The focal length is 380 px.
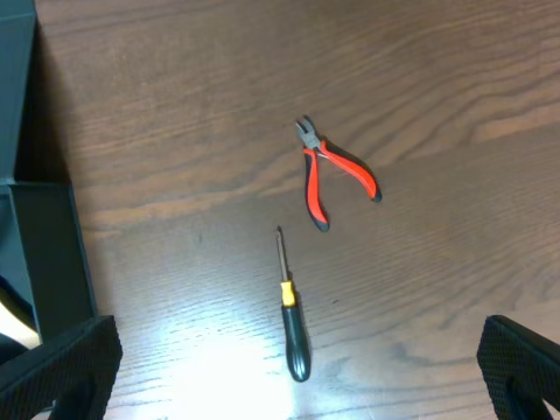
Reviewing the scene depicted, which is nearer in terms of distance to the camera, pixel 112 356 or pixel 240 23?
pixel 112 356

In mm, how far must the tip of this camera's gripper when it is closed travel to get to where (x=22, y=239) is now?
275

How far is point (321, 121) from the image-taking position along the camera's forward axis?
37.3cm

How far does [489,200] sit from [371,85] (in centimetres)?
16.7

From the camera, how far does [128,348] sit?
1.258ft

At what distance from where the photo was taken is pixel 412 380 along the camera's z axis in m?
0.39

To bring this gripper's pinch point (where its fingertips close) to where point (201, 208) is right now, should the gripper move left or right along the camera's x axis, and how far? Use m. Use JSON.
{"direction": "left", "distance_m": 0.081}

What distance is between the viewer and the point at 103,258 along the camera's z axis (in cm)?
38.0

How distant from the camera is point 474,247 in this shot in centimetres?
37.9

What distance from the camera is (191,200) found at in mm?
377

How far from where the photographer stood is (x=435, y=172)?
0.38 meters

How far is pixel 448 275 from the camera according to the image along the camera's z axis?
0.38 metres

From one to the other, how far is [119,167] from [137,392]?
0.23 meters

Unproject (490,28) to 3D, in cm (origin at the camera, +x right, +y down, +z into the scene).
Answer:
(21.2, -18.3, 36.8)

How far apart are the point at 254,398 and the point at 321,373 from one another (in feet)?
0.24

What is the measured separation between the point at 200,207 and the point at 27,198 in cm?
14.0

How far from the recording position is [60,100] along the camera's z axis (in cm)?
37.2

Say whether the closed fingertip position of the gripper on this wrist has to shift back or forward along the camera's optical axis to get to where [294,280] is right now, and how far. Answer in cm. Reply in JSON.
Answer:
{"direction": "forward", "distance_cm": 28.5}

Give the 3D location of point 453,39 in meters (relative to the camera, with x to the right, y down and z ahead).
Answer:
(0.174, -0.171, 0.369)

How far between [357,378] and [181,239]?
8.98 inches

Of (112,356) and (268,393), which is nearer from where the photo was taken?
(112,356)

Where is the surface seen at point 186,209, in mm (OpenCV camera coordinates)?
(-92, -1, 377)

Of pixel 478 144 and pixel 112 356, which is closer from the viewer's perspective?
pixel 112 356

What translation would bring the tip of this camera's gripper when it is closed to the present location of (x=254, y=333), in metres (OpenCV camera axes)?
(-0.029, 0.089, 0.288)

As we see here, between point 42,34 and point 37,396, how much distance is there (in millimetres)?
407
